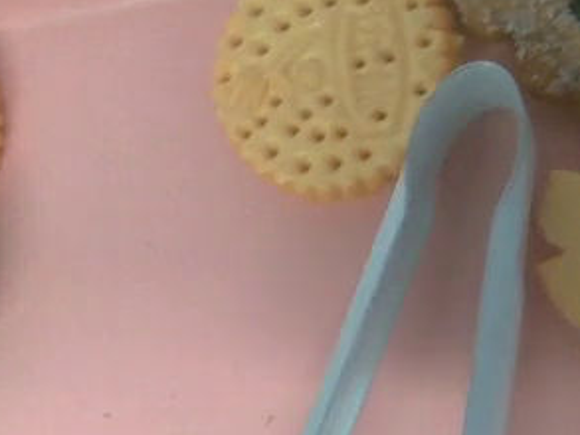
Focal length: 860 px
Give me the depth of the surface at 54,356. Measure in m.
0.191 m.

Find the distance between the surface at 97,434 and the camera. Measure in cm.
18.5 cm.

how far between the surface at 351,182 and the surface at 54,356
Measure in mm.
82 mm.

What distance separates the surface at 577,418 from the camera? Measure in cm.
14.8 cm.

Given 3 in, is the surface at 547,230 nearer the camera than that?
No.

